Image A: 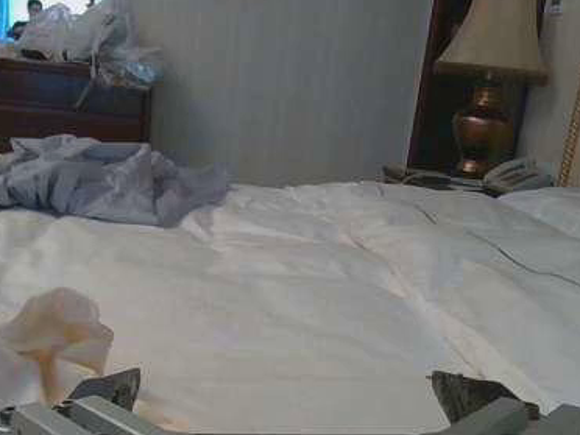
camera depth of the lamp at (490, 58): 2.34 m
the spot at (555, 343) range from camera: 0.62 m
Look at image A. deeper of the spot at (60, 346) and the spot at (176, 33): the spot at (176, 33)
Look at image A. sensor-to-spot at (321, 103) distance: 3.73 m
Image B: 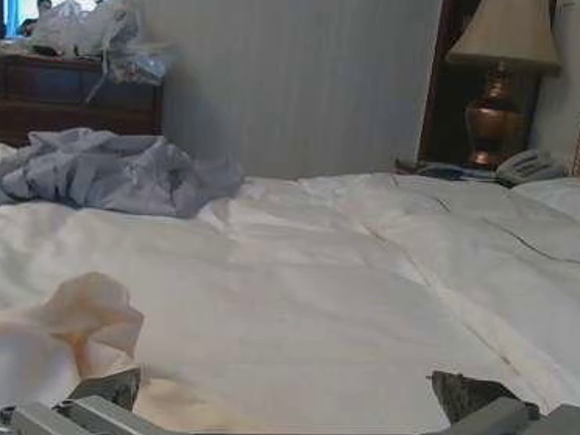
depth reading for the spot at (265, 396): 0.51 m
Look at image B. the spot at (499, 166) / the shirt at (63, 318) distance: 2.31 m
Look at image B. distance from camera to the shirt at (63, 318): 0.48 m
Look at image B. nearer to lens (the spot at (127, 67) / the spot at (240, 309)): the spot at (240, 309)
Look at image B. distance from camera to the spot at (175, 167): 1.34 m
